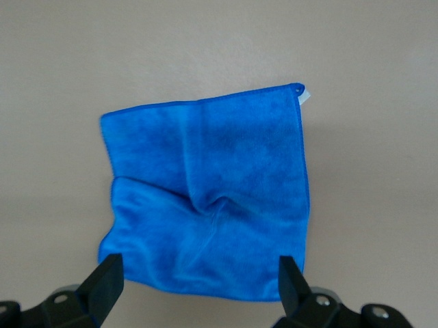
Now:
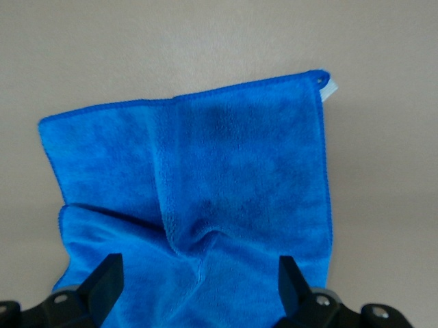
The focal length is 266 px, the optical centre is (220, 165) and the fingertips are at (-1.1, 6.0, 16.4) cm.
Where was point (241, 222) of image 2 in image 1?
[243, 192]
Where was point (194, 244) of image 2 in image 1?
[209, 204]
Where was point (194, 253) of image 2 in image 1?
[208, 211]
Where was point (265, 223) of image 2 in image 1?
[260, 192]
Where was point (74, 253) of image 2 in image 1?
[119, 214]
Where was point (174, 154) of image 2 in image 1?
[198, 138]
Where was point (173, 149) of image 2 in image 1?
[196, 136]
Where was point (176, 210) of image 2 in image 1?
[198, 178]
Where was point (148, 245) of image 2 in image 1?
[174, 208]
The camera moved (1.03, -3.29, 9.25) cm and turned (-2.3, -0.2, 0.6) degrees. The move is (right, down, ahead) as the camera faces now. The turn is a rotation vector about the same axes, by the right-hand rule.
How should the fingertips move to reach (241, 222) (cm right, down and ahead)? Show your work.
In image 1: (243, 192)
Lens distortion: small
Without the rotation = (243, 192) rotated by (2.3, 0.2, -0.6) degrees = (244, 181)
Shift in y = 181 − 222 = -41 px
Pixels from centre = 181 − 165 = 16 px
Depth = (focal length × move down − pixels from centre × move ahead) ÷ shift = (266 × (-3.29) − 16 × 9.25) ÷ (-41) = (-875.14 − 148) ÷ (-41) = -1023.14 ÷ (-41) = 25.0 cm
Right of the camera = (x − centre x) × depth ÷ focal length = (241 − 220) × 25.0 ÷ 266 = 2.0 cm
Down from the camera = (y − centre y) × depth ÷ focal length = (222 − 165) × 25.0 ÷ 266 = 5.4 cm
From the fingertips = (right, down, depth) − fingertips = (2.0, 5.4, 25.0) − (-1.1, 6.0, 16.4) = (3.1, -0.6, 8.6) cm
Would the fingertips close on that exact spot? no
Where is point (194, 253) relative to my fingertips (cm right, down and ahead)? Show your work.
In image 1: (208, 211)
Lens distortion: small
Without the rotation = (208, 211) rotated by (2.3, 0.2, -0.6) degrees = (209, 200)
Shift in y = 200 − 253 = -53 px
Pixels from centre = 200 − 165 = 35 px
Depth = (focal length × move down − pixels from centre × move ahead) ÷ shift = (266 × (-3.29) − 35 × 9.25) ÷ (-53) = (-875.14 − 323.75) ÷ (-53) = -1198.89 ÷ (-53) = 22.6 cm
Right of the camera = (x − centre x) × depth ÷ focal length = (194 − 220) × 22.6 ÷ 266 = -2.2 cm
Down from the camera = (y − centre y) × depth ÷ focal length = (253 − 165) × 22.6 ÷ 266 = 7.5 cm
From the fingertips = (right, down, depth) − fingertips = (-2.2, 7.5, 22.6) − (-1.1, 6.0, 16.4) = (-1.1, 1.5, 6.2) cm
Would the fingertips close on that exact spot? no
